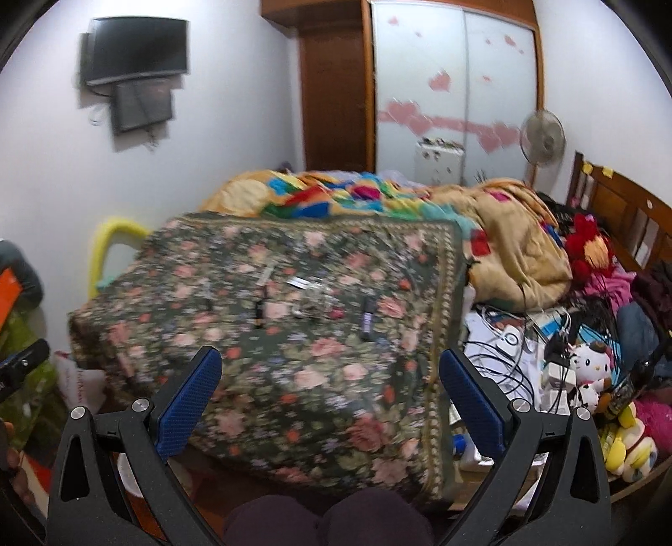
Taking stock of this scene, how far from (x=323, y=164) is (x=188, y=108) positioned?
1826 mm

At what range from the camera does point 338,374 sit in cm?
38.0

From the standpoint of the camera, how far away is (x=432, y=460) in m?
0.285

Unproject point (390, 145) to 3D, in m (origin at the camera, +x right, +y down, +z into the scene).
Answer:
(0.523, -1.103, 1.928)

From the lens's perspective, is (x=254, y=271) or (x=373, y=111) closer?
(x=254, y=271)

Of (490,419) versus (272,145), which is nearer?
(490,419)

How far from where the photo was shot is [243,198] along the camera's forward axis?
862 millimetres

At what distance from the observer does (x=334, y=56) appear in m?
2.019

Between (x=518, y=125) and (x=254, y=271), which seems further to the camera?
(x=518, y=125)

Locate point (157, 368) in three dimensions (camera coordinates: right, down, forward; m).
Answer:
(-0.324, 0.174, 0.395)

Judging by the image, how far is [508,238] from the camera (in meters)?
0.583

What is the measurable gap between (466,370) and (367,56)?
231.3cm

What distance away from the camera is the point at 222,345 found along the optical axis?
0.432 meters

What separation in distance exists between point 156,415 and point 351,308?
443mm

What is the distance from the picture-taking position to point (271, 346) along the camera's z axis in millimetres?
431

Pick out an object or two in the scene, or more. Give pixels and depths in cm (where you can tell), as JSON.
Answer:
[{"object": "dark purple tube", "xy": [368, 318], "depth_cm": 47.2}, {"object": "wooden headboard", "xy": [621, 218]}]

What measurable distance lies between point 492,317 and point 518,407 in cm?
61.1

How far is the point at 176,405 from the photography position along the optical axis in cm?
7.7
